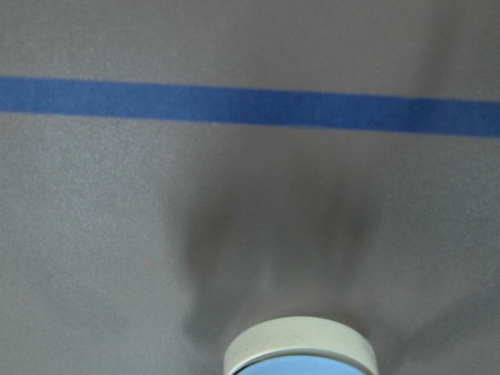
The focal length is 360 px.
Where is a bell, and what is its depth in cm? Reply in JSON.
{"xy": [301, 347], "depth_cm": 13.4}
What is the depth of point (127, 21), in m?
0.092
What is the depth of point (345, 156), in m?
0.108
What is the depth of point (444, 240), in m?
0.122
